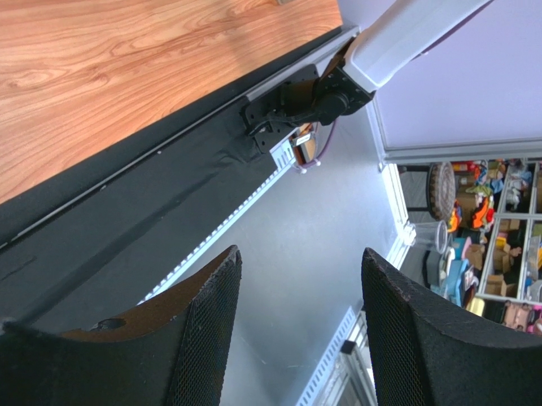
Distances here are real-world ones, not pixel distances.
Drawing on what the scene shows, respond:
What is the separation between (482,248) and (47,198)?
4.44 metres

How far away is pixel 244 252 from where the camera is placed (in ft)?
1.65

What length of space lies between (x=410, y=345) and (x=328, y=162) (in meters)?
0.60

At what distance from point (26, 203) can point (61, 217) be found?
29mm

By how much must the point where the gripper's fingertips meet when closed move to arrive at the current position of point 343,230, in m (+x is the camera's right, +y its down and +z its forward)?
(0.131, 0.033, 0.559)

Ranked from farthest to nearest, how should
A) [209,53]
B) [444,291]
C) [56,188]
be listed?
[444,291], [209,53], [56,188]

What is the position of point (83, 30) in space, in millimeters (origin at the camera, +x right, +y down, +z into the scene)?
(-169, -157, 347)

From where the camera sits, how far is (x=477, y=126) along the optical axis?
0.70m

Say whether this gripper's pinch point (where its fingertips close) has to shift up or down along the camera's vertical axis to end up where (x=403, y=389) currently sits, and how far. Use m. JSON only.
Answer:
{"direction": "down", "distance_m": 0.023}

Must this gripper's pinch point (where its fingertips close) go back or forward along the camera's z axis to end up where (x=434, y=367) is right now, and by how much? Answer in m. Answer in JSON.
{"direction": "back", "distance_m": 0.085}

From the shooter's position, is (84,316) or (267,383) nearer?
(84,316)

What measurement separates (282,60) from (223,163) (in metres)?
0.21

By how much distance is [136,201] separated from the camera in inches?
15.22

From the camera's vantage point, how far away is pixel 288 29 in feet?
1.88

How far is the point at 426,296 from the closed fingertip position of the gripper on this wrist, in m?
0.06

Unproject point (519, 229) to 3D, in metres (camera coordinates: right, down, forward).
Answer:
(3.003, 0.323, 4.148)

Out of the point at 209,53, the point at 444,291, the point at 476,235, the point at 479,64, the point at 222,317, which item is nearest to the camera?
the point at 222,317

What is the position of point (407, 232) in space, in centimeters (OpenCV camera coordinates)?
(37.3, 7.9, 96.8)

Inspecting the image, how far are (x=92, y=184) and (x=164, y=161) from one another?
0.257 ft

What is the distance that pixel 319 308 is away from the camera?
0.65 m

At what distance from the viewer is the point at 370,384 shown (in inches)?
29.74

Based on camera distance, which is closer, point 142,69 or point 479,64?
point 142,69

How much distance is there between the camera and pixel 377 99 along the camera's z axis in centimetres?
79.2

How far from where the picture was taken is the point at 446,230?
920 millimetres

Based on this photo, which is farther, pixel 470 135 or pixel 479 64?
pixel 470 135

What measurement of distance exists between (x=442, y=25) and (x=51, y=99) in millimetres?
365

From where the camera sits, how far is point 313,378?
64.1 cm
